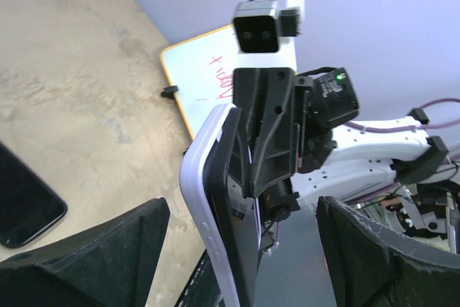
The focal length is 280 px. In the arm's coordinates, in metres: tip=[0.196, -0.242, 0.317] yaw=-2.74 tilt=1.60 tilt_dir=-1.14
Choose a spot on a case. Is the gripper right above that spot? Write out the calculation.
Case: pixel (197, 192)
Spot straight below the gripper: (233, 207)
Offset right in the image ~ -0.024 m
Offset up in the image ~ -0.004 m
Image right, in the arm's axes = (cos(yaw), sin(yaw)) = (cos(-2.74), sin(-2.74)) = (-0.920, -0.391)
Image up, in the arm's axes = (-sin(yaw), cos(yaw)) = (0.391, -0.920)
Move = offset right * image right + offset up * image up = -0.024 * (-0.920, -0.391) + (-0.004) * (0.391, -0.920) = (0.021, 0.013) m
New position = tip + move = (0.196, -0.242) + (0.021, 0.013) = (0.217, -0.229) m
Distance to move = sqrt(0.021**2 + 0.013**2) = 0.025 m
Lined up (within 0.02 m)? 0.025 >= 0.02, so no
